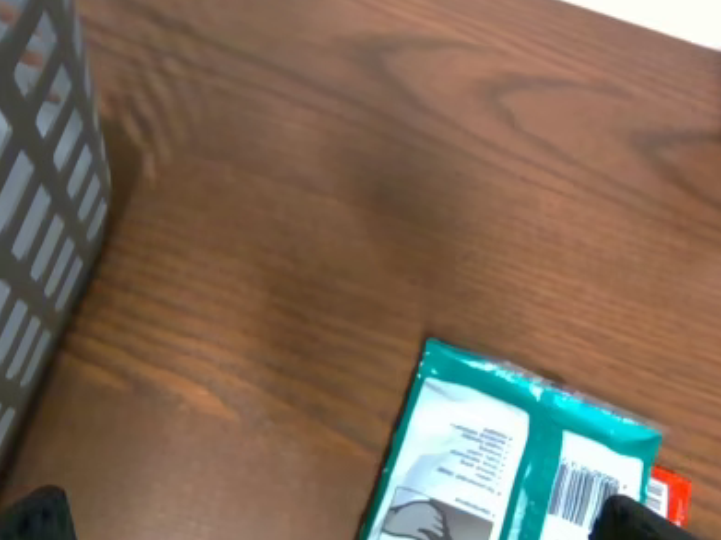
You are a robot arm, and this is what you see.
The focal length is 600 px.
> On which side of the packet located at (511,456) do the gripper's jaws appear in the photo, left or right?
left
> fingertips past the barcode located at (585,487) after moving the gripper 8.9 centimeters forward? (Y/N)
N
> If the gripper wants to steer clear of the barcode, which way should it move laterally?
left
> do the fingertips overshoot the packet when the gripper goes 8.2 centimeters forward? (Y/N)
N
